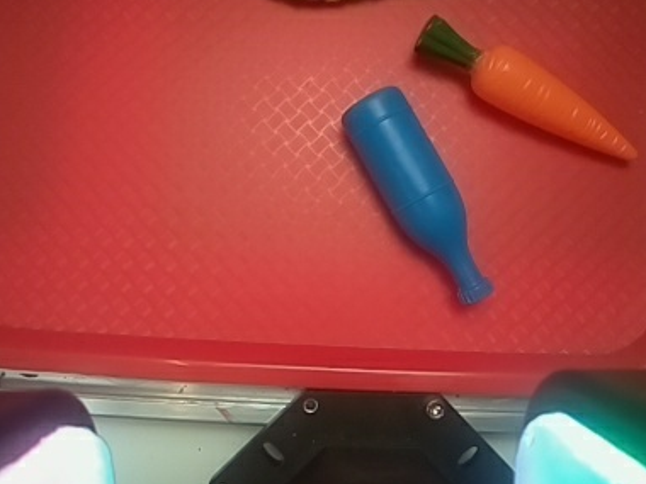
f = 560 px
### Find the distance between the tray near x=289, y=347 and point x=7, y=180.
About 17.5 cm.

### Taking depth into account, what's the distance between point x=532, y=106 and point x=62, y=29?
About 25.3 cm.

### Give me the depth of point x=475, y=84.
About 28.4 cm.

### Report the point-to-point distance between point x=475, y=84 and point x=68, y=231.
About 22.4 cm.

